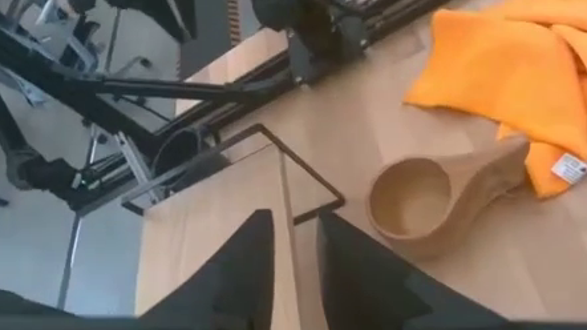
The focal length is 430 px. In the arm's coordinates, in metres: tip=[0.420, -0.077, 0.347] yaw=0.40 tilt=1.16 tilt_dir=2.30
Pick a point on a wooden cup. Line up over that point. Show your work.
Wooden cup: pixel (429, 201)
Going straight down, the gripper lands: below the image
Gap right in the image ≈ -0.023 m
Gap up in the image ≈ 0.198 m
Image right, in the arm's axes = (cos(yaw), sin(yaw)) = (cos(0.40), sin(0.40)) = (0.921, 0.389)
Image up, in the arm's axes = (-sin(yaw), cos(yaw)) = (-0.389, 0.921)
Move = gap right · image right + gap up · image up = -0.023 · (0.921, 0.389) + 0.198 · (-0.389, 0.921) = (-0.098, 0.173) m
Target = tip + move = (0.420, -0.077) + (-0.098, 0.173) = (0.322, 0.096) m
Length of the move = √((-0.098)² + 0.173²) = 0.199 m
Lined up already (within 0.02 m)? 0.199 ≥ 0.02, so no
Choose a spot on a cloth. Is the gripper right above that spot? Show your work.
Cloth: pixel (574, 51)
Going straight down, the gripper lands: below the image
Gap right in the image ≈ 0.150 m
Gap up in the image ≈ 0.295 m
Image right, in the arm's axes = (cos(yaw), sin(yaw)) = (cos(0.40), sin(0.40)) = (0.921, 0.389)
Image up, in the arm's axes = (-sin(yaw), cos(yaw)) = (-0.389, 0.921)
Move = gap right · image right + gap up · image up = 0.150 · (0.921, 0.389) + 0.295 · (-0.389, 0.921) = (0.023, 0.330) m
Target = tip + move = (0.420, -0.077) + (0.023, 0.330) = (0.443, 0.253) m
Length of the move = √(0.023² + 0.330²) = 0.331 m
Lined up (within 0.02 m)? 0.331 ≥ 0.02, so no
